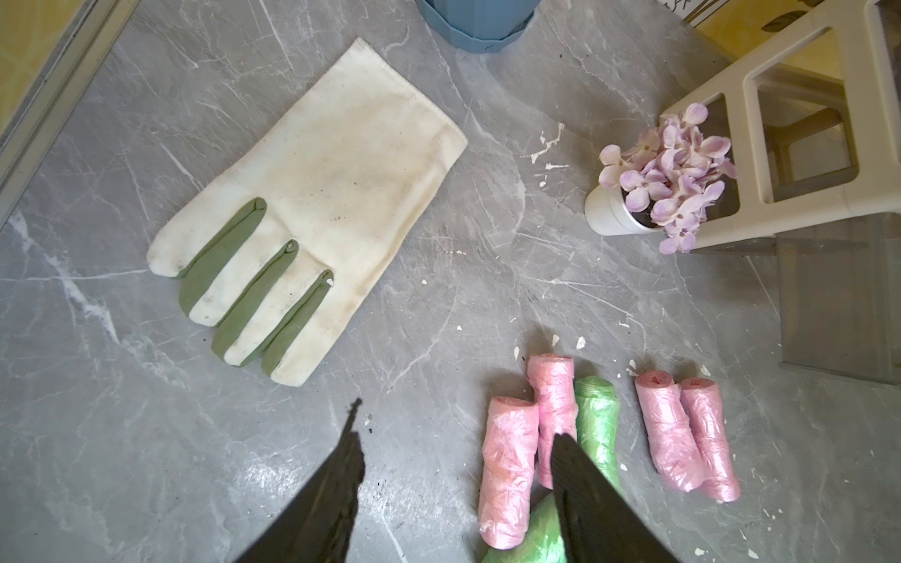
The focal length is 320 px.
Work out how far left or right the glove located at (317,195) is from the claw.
Left by 10.8 cm
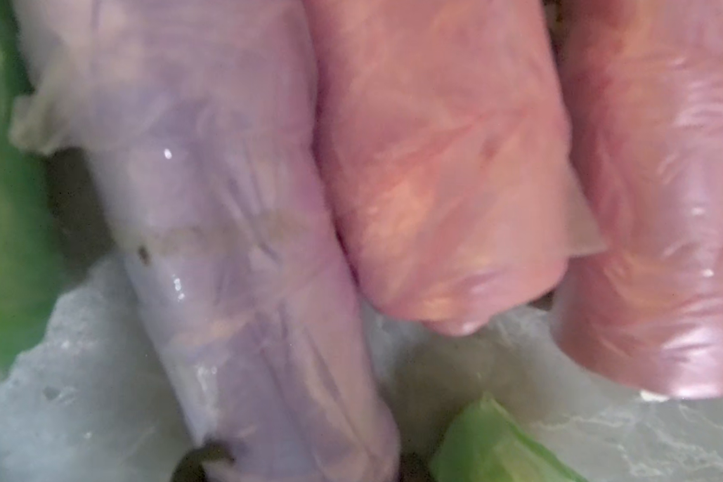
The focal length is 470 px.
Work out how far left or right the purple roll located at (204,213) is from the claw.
Left by 1.3 cm
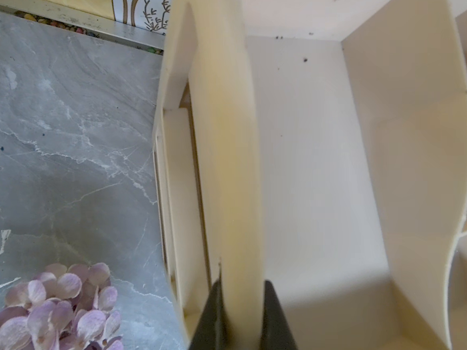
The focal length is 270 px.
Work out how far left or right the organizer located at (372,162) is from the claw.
Right by 8.5 cm
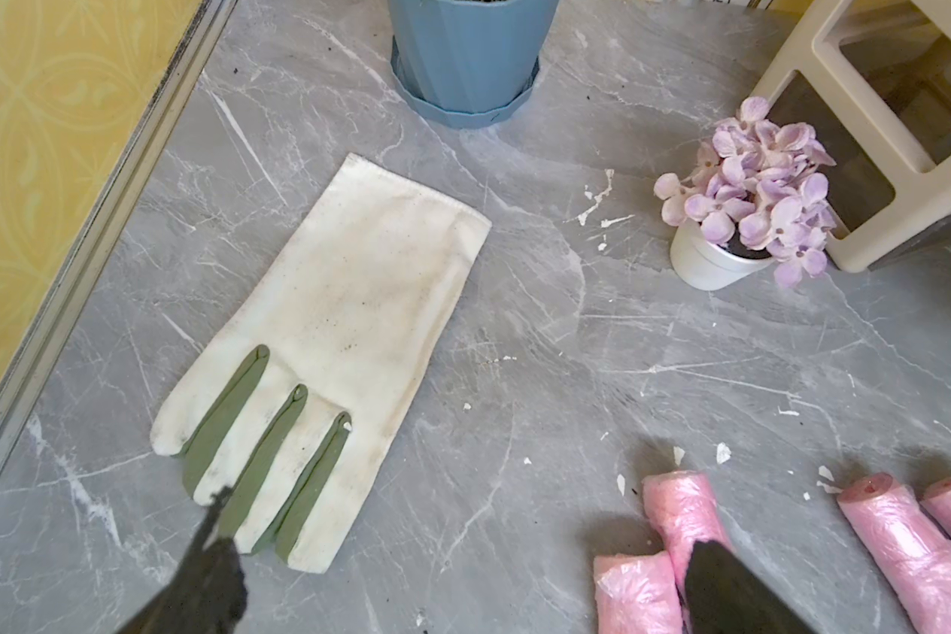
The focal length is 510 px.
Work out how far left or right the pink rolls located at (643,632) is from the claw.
Right by 9.4 cm
